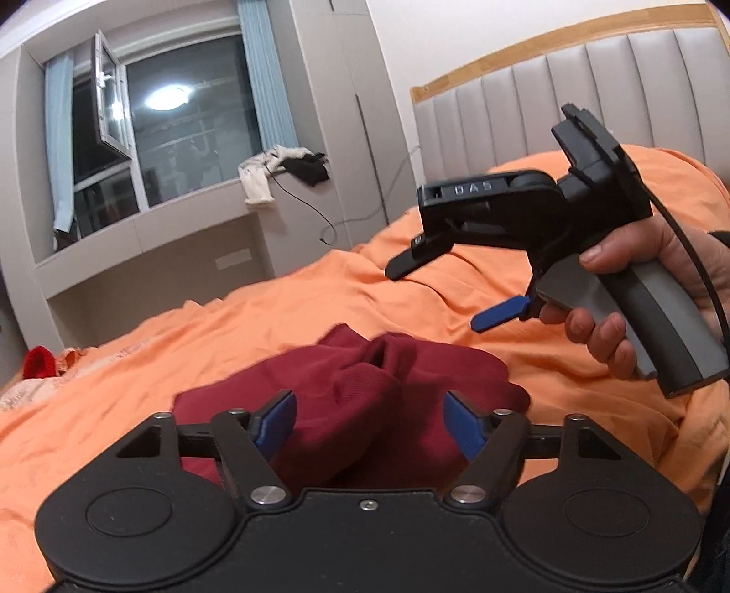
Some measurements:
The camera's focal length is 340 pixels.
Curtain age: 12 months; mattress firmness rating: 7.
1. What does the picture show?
A black gripper with blue fingertips faces a dark red cloth on an orange-covered bed, while a hand at the right holds another gripper-like device and a window with blue curtains is behind.
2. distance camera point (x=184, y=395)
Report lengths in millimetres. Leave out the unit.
320
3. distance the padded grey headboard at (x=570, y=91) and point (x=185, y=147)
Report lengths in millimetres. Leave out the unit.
2402
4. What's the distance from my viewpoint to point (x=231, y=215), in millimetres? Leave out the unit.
1583
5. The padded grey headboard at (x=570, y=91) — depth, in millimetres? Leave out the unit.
744
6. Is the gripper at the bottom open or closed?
It is open.
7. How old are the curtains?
The curtains are 12 months old.
